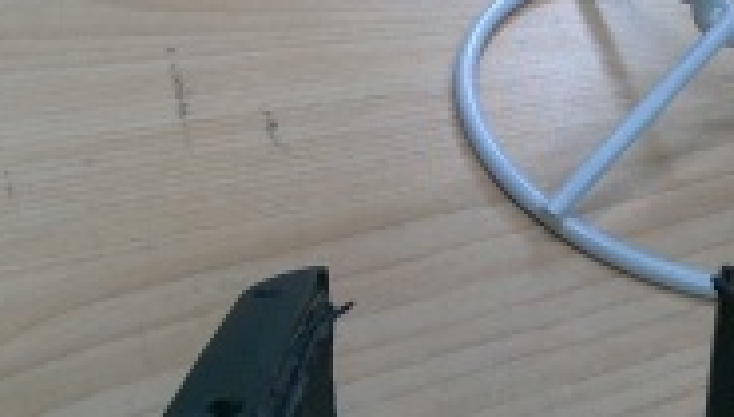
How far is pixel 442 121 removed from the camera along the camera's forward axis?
0.753 ft

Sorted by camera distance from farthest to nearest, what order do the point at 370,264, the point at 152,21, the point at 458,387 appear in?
the point at 152,21
the point at 370,264
the point at 458,387

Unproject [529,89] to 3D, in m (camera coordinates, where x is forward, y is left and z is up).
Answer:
(0.240, -0.045, 0.033)

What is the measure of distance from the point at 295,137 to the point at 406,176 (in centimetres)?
3.1

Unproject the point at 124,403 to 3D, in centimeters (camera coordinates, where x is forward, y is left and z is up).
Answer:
(17.1, 4.7, -3.8)

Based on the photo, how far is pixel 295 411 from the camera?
0.079 meters

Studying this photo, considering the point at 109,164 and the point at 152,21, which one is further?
the point at 152,21

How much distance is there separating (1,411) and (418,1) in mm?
165

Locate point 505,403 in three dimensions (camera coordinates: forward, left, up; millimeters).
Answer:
(172, -28, -40)

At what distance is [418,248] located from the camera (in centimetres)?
19.9

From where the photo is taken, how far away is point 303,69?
0.242 meters

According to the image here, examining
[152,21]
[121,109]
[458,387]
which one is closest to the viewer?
[458,387]

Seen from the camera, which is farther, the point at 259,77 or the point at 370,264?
the point at 259,77

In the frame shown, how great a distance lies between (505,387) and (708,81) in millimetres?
124

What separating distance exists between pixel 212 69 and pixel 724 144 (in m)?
0.140

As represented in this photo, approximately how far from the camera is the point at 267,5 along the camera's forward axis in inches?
10.33

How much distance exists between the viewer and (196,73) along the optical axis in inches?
9.44

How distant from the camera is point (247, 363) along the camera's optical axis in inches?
3.15

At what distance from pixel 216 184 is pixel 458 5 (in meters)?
0.100

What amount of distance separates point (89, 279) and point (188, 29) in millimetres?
91

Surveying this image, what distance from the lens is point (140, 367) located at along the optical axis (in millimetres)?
176

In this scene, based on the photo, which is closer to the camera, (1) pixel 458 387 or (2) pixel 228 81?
(1) pixel 458 387

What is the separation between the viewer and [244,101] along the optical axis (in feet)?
0.764
